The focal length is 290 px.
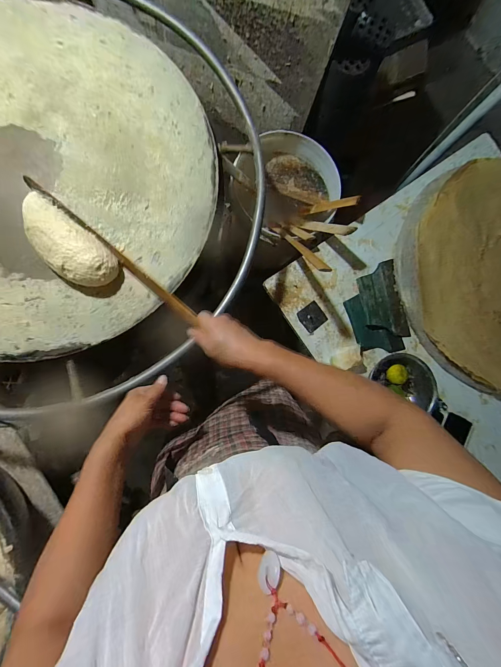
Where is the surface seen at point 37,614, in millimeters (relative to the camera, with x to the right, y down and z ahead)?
(-204, 270, 279)

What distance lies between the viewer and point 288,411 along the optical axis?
693 millimetres

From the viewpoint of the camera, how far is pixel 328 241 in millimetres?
749

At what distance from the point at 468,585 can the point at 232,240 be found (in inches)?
33.05

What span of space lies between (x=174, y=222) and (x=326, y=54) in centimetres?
56.6

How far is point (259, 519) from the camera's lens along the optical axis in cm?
24.2

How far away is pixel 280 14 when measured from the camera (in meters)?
0.64

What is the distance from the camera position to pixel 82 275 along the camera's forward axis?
448 millimetres

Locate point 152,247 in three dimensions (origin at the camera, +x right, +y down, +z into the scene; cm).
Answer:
(-16.8, -14.8, 50.1)

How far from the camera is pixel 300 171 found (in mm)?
818

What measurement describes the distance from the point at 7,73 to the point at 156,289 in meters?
0.46

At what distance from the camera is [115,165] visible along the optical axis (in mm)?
504

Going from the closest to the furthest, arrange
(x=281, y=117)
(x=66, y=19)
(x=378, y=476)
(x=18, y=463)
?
(x=378, y=476), (x=66, y=19), (x=18, y=463), (x=281, y=117)

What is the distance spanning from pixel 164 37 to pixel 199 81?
0.392ft

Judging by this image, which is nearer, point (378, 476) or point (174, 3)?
point (378, 476)

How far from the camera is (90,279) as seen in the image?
0.45m

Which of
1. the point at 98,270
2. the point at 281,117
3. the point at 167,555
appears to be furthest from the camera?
the point at 281,117

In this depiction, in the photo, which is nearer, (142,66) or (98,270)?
(98,270)

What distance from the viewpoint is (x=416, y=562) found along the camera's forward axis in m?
0.19

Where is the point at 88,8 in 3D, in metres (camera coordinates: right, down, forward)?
(-0.297, -0.595, 0.532)

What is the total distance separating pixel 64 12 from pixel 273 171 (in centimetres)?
50.5

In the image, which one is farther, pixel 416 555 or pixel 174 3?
pixel 174 3

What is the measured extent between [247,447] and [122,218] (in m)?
0.43
